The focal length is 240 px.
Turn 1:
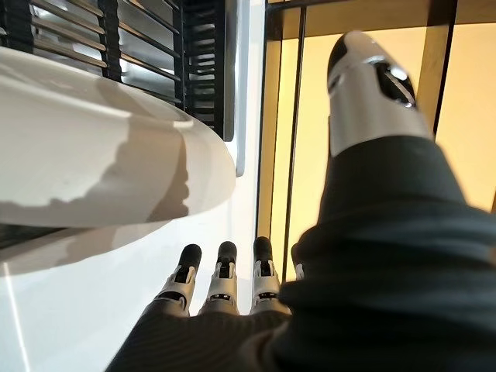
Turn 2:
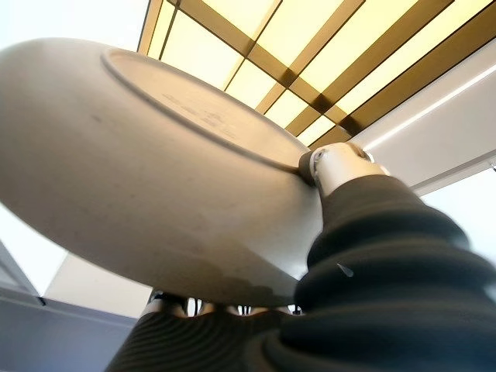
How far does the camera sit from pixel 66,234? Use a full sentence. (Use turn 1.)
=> Measured from the camera, pixel 66,234 is 14.1 cm away.
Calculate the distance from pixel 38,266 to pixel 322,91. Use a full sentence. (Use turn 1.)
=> The segment joining pixel 38,266 and pixel 322,91 has a length of 45.5 cm.
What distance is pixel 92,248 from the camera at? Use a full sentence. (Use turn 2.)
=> From the lens, pixel 92,248 is about 7.2 cm away.
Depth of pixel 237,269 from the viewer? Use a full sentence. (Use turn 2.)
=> Pixel 237,269 appears at a camera distance of 7.8 cm.
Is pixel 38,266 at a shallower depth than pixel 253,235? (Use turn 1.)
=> yep
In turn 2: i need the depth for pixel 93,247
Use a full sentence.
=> The distance between the camera and pixel 93,247 comes out to 7.2 cm.
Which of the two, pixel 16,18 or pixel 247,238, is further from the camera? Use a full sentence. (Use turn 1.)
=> Between pixel 16,18 and pixel 247,238, the greater distance from the camera belongs to pixel 247,238.
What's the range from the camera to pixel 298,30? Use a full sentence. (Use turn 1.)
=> Pixel 298,30 appears at a camera distance of 41.1 cm.
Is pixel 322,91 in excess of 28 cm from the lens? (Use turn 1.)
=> yep
